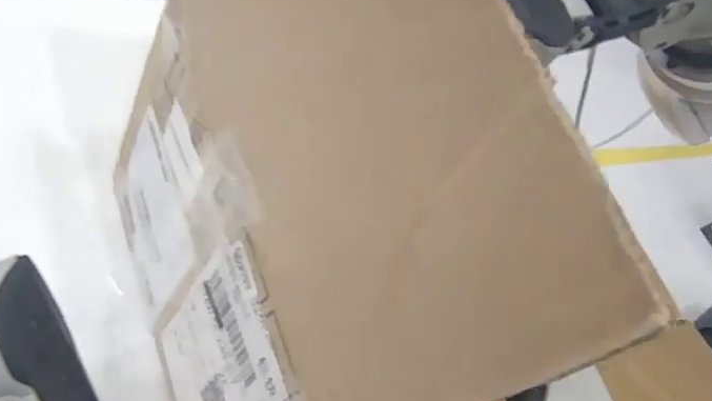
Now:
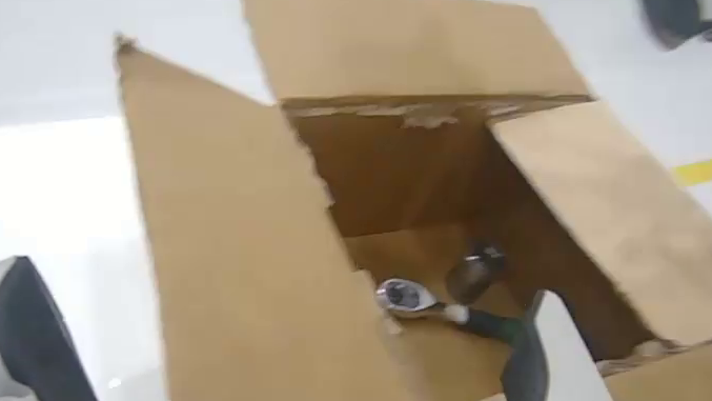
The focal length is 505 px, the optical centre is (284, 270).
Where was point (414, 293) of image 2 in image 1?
hidden
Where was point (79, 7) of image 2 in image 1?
out of view
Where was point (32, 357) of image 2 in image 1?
on the gripper
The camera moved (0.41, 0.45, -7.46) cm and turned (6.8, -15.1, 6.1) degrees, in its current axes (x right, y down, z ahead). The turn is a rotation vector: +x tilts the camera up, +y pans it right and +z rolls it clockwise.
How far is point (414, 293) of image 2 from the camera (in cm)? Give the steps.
Same point in image 1: hidden, so can't triangulate
Depth ≈ 44.0 cm
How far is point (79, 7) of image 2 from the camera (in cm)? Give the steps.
Same point in image 1: out of view, so can't triangulate
Depth ≈ 178.6 cm
